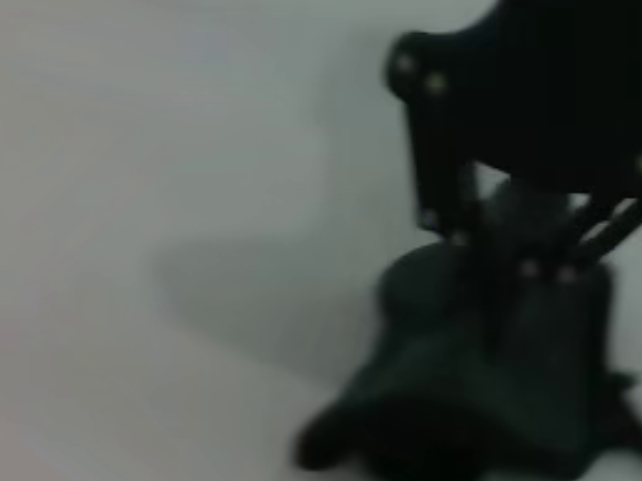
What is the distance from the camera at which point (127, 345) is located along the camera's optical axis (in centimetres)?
44.9

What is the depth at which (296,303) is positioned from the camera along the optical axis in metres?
0.47

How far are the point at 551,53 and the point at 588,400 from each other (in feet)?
0.34

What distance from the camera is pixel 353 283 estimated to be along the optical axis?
1.587ft

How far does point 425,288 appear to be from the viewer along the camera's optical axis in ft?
1.46

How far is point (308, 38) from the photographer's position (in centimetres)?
61.4

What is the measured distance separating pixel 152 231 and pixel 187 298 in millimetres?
37

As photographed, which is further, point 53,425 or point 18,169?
point 18,169

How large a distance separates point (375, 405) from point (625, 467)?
0.260 feet

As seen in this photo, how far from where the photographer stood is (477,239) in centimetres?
41.7

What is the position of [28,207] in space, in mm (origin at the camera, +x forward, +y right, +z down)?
(499, -93, -11)

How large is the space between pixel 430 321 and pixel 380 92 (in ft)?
0.58

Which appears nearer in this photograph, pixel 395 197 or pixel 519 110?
pixel 519 110

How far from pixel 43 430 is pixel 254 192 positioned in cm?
13.4

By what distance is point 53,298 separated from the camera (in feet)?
1.52

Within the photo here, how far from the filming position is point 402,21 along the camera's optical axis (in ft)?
2.09

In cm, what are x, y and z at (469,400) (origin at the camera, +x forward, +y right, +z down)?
(39.7, 3.9, 4.2)

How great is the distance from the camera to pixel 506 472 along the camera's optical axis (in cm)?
42.0

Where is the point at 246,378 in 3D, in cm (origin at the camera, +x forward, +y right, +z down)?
(44.2, -2.1, 4.0)

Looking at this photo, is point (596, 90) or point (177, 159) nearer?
point (596, 90)

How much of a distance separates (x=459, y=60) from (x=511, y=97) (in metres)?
0.02
